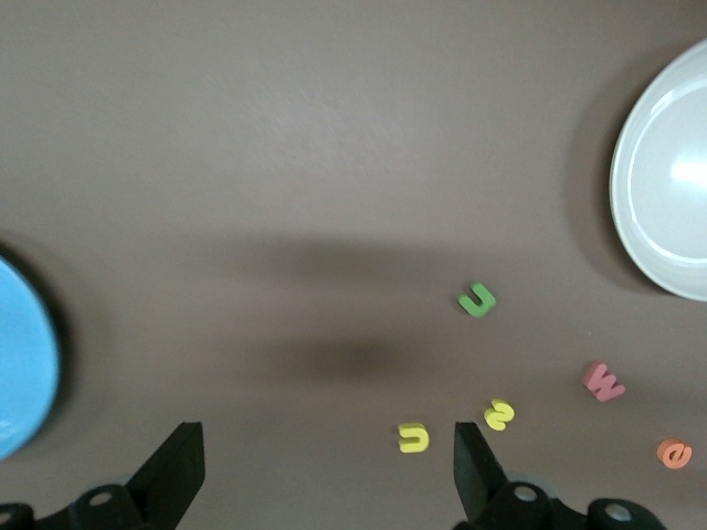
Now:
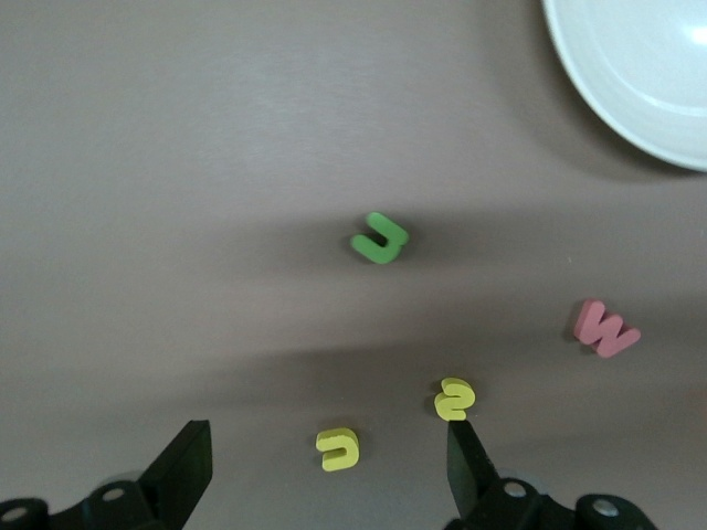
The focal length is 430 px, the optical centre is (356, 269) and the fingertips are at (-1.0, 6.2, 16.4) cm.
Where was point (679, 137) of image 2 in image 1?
[667, 271]
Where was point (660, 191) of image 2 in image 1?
[651, 301]
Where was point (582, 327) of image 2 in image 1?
[590, 378]
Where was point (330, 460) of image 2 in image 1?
[406, 445]
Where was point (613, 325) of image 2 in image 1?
[609, 380]
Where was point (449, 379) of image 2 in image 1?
[497, 400]
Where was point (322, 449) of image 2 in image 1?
[403, 436]
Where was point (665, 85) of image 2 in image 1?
[664, 238]
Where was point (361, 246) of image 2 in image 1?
[464, 303]
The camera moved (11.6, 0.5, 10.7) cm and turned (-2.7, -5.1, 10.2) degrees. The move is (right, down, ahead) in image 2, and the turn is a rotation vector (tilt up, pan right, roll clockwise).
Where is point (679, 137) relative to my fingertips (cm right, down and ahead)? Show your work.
Same point in image 1: (667, 271)
Lens distortion: small
With the camera's turn undone = (667, 271) rotated by (2.7, 5.1, -10.2) degrees = (724, 187)
Parallax in y = 187 - 137 = 50 px
Pixels from centre = 187 - 269 = -82 px
Depth = (focal length * move down - pixels from centre * move ahead) / parallax = (430 * 0.5 - (-82) * 10.7) / 50 = (215 - (-877.4)) / 50 = 1092.4 / 50 = 21.8 cm
Right of the camera ~ 16.6 cm
Down from the camera ~ -6.8 cm
Offset = (right, down, depth) - fingertips = (16.6, -6.8, 21.8) - (-1.0, 6.2, 16.4) = (17.6, -13.0, 5.4) cm
Would closing now pinch that exact spot? no
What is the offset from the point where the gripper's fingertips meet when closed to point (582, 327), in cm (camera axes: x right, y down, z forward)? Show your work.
Same point in image 1: (590, 378)
Lens distortion: small
With the camera's turn undone = (590, 378) rotated by (2.7, 5.1, -10.2) degrees = (655, 314)
Parallax in x = 655 - 582 = 73 px
Pixels from centre = 655 - 356 = 299 px
Depth = (focal length * move right - pixels from centre * move ahead) / parallax = (430 * 11.6 - 299 * 10.7) / 73 = (4988 - 3199.3) / 73 = 1788.7 / 73 = 24.5 cm
Right of the camera = (x - centre x) * depth / focal length = (582 - 356) * 24.5 / 430 = 12.9 cm
Down from the camera = (y - centre y) * depth / focal length = (327 - 269) * 24.5 / 430 = 3.3 cm
Offset = (right, down, depth) - fingertips = (12.9, 3.3, 24.5) - (-1.0, 6.2, 16.4) = (13.9, -2.9, 8.1) cm
Would closing now pinch that exact spot? no
